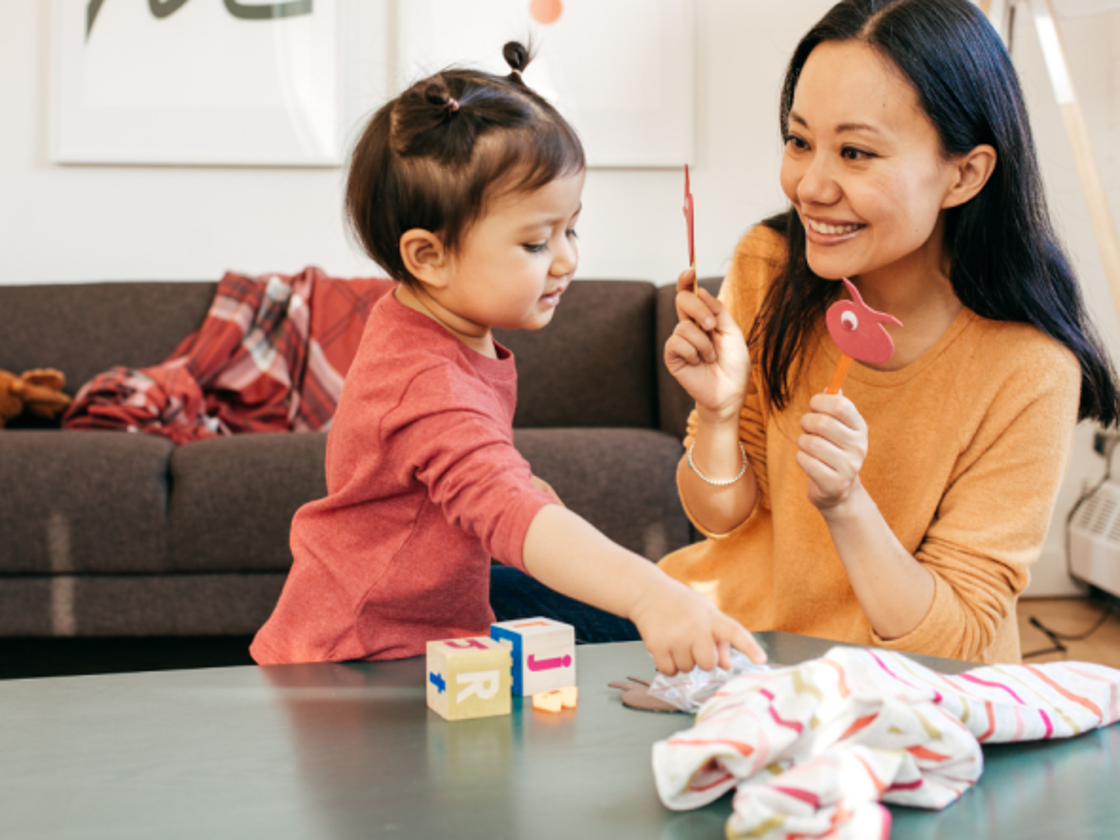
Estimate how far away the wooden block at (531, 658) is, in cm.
80.2
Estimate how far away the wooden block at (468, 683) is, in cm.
76.5
